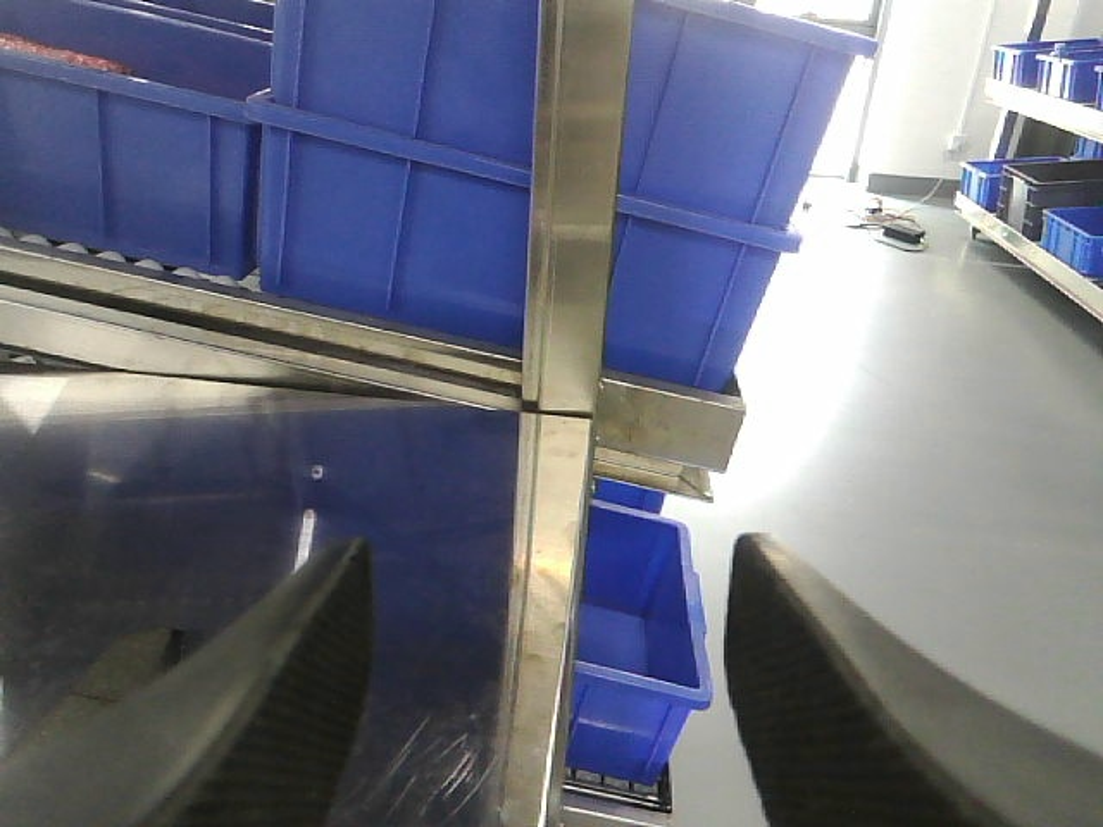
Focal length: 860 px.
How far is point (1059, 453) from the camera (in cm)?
255.7
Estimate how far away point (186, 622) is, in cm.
46.5
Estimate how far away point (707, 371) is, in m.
0.796
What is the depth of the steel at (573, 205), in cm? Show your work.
Physical span: about 6.4 cm
Edges: (530, 202), (615, 208)
Span in pixels = sqrt((615 - 530)^2 + (208 - 202)^2) = 85 px
Depth = focal length * physical span / span in pixels = 860 * 6.4 / 85 = 64.8 cm
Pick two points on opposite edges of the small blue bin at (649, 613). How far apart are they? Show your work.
Physical span: about 40.5 cm
Edges: (634, 780), (658, 518)
Span in pixels = sqrt((658 - 634)^2 + (780 - 518)^2) = 263 px
